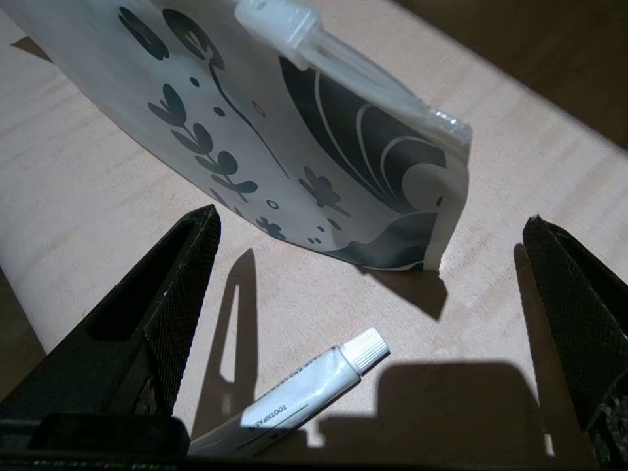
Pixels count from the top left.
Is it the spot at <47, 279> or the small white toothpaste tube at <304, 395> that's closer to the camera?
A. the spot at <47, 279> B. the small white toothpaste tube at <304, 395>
B. the small white toothpaste tube at <304, 395>
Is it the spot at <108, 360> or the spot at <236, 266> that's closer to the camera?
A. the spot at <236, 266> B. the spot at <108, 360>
B. the spot at <108, 360>
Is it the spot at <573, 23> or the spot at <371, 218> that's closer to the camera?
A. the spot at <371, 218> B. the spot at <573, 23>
A. the spot at <371, 218>
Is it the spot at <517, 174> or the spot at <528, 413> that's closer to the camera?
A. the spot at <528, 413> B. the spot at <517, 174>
A. the spot at <528, 413>
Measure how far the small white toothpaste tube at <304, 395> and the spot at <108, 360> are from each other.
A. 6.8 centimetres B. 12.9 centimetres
A. 6.8 centimetres
